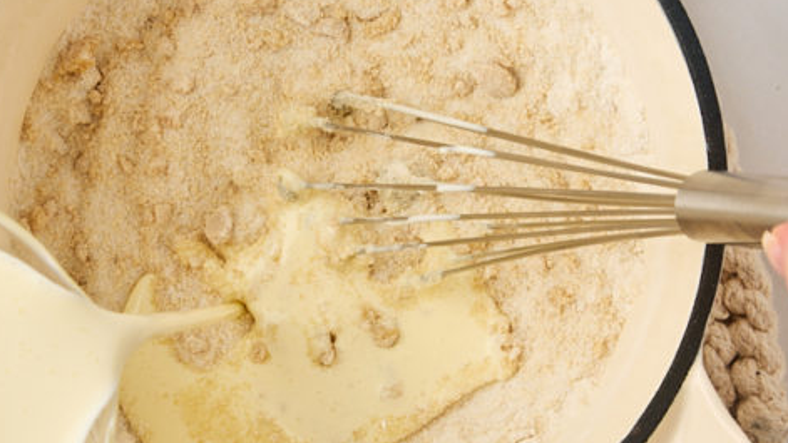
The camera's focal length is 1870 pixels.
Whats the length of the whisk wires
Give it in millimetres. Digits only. 95
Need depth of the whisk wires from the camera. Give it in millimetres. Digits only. 497
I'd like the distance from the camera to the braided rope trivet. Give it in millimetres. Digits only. 511
